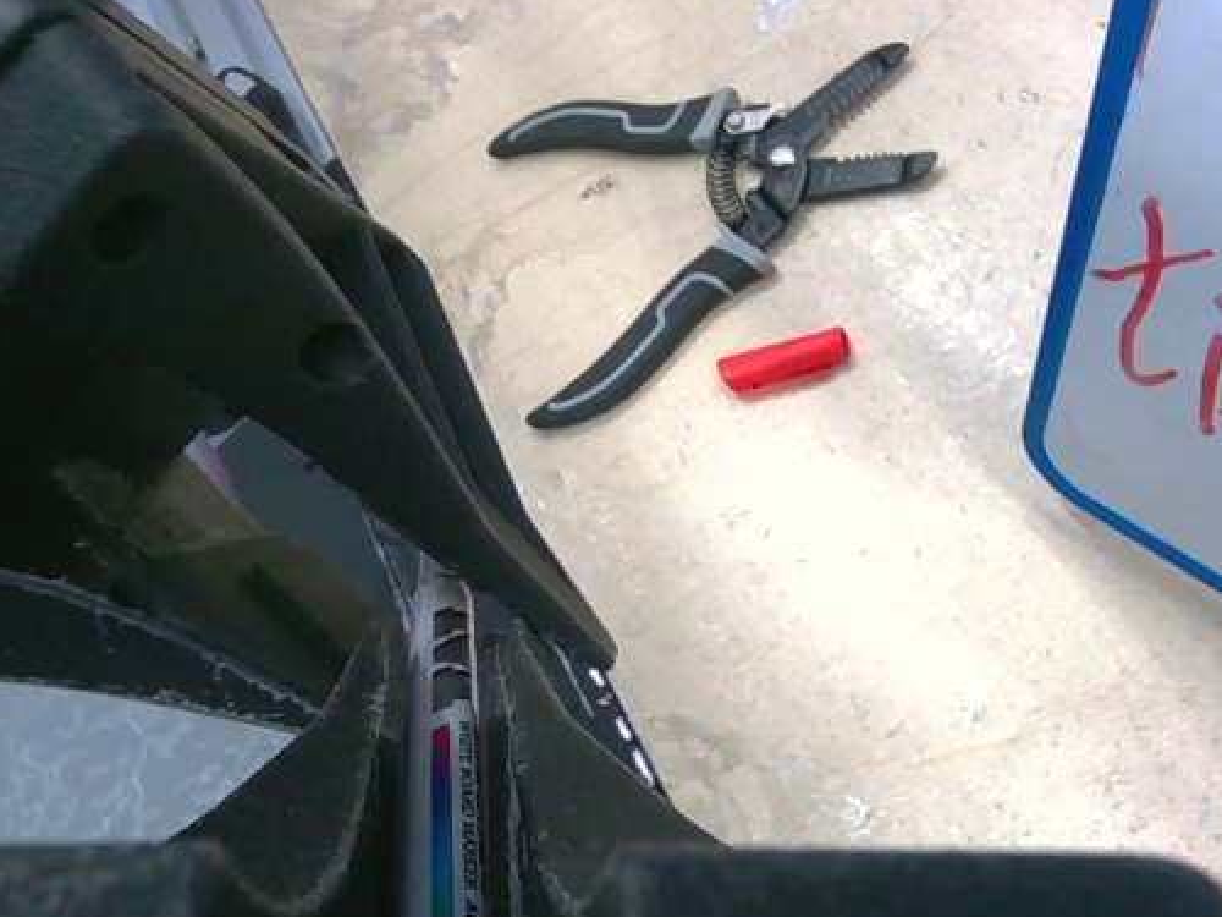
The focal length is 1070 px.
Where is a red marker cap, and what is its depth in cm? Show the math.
Location: (780, 360)
Edges: (723, 381), (848, 345)
Span in the image = √((848 − 723)² + (381 − 345)²) = 130 px
Real span ≈ 4.0 cm
Depth = focal length × real span / span in the image = 1070 × 4.0 / 130 = 32.9 cm
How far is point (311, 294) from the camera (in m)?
0.115
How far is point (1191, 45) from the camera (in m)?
0.170
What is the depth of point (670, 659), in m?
0.366
